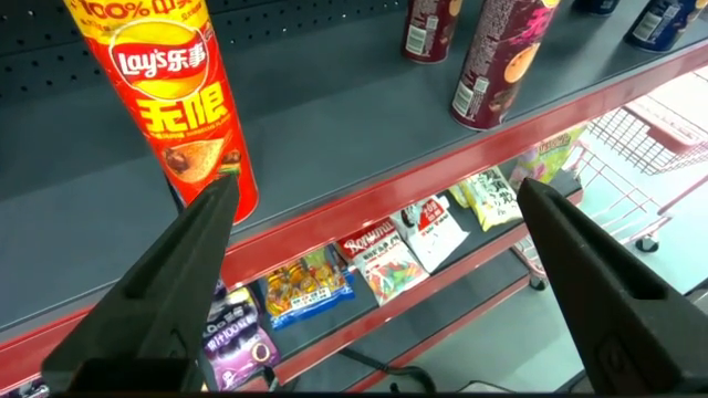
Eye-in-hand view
pixel x=370, y=356 depth value	103.8 cm
pixel x=408, y=299 depth value	74.3 cm
pixel x=224, y=21 depth value	46.3 cm
pixel x=21, y=105 depth value	40.9 cm
pixel x=524, y=117 depth value	42.9 cm
pixel x=506, y=314 depth value	128.2 cm
